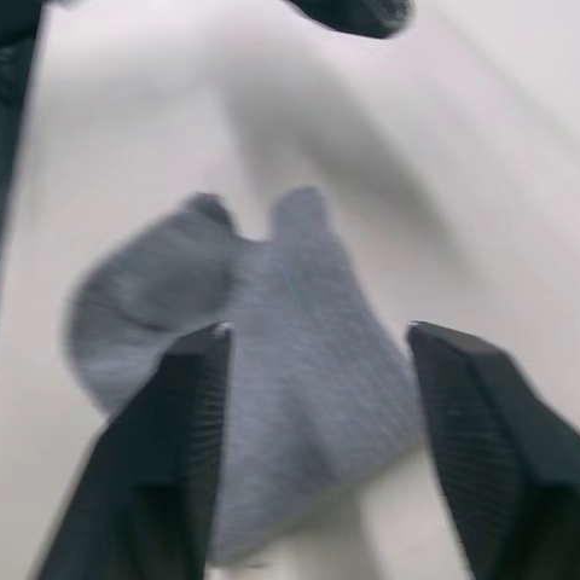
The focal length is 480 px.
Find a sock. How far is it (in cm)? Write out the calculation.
Pixel: (163, 286)
Edge pixels: (75, 369), (231, 222)
Size in pixels = √((231 - 75)² + (369 - 222)²) = 214 px
Physical size ≈ 7.5 cm
Distance from the camera = focal length · physical size / size in pixels = 480 · 7.5 / 214 = 16.8 cm
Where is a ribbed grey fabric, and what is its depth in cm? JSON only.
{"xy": [324, 399], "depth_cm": 13.0}
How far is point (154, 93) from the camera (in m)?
0.258
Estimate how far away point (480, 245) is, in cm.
18.3
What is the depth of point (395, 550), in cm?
13.3
